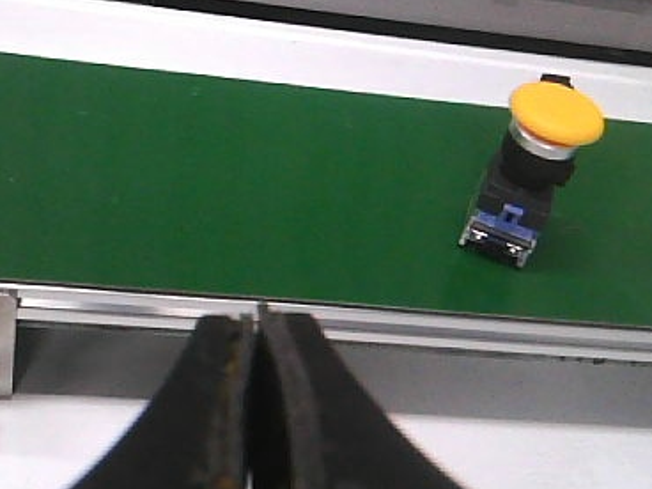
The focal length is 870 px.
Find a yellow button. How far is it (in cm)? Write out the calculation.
Position in the image: (558, 114)
Opposite edges: (510, 97), (603, 131)
Size in the image = √((603 - 510)² + (131 - 97)²) = 99 px
Real size ≈ 3.9 cm
Distance = focal length · real size / size in the image = 870 · 3.9 / 99 = 34.3 cm
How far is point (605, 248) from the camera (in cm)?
40.3
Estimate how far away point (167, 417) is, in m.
0.09
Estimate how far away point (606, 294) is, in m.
0.38
